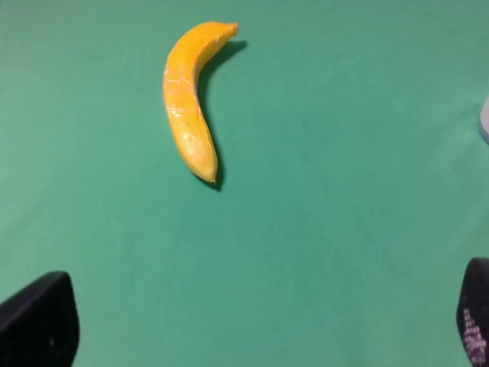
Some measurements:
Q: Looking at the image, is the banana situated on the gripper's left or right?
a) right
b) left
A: b) left
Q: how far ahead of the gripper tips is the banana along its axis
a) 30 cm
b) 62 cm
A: a) 30 cm
